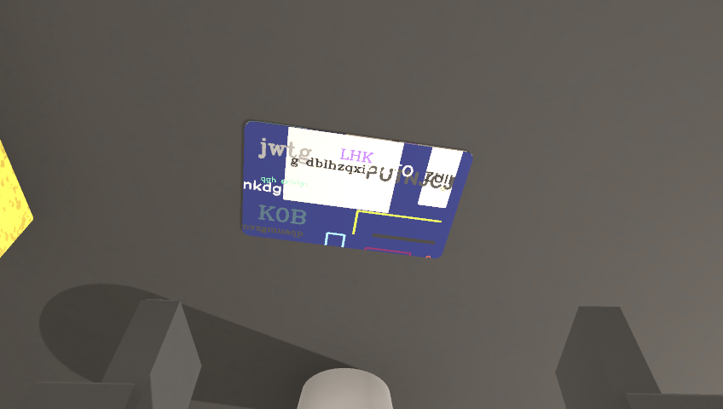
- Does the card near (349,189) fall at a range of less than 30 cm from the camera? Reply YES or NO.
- YES
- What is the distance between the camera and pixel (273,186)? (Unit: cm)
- about 20.5 cm
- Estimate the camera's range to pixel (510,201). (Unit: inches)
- about 8.2 in
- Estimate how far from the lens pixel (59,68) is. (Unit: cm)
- about 17.8 cm
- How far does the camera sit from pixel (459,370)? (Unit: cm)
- about 27.2 cm
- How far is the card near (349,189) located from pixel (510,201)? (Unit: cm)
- about 6.5 cm
